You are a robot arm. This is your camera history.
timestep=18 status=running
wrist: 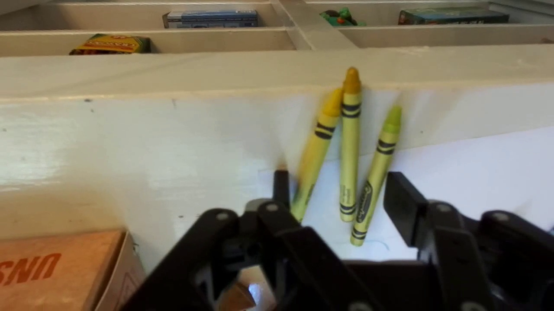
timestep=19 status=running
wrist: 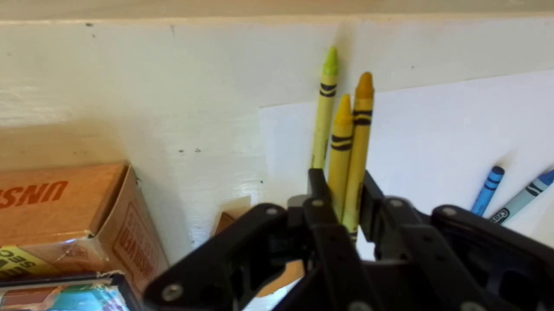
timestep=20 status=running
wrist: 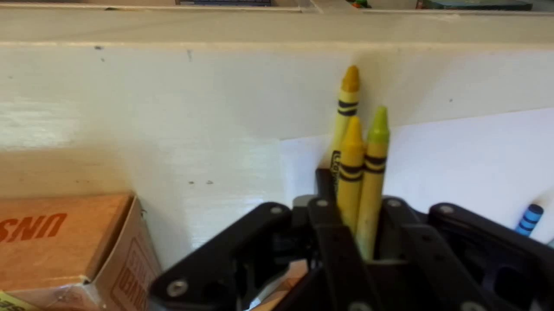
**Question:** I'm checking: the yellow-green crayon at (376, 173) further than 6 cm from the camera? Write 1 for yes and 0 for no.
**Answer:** 1

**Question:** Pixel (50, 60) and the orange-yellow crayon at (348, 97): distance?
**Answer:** They're about 12.2 cm apart.

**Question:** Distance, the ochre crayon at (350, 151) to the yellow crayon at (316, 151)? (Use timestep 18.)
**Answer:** That's roughly 1.7 cm.

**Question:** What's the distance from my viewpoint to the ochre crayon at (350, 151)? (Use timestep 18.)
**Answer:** About 15.3 cm from the camera.

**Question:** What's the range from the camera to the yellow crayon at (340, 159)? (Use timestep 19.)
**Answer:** Somewhere near 14.2 cm.

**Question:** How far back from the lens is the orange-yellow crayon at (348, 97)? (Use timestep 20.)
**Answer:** 13.9 cm, roughly.

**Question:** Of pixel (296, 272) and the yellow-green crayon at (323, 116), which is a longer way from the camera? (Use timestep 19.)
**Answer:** Pixel (296, 272) is the more distant one.

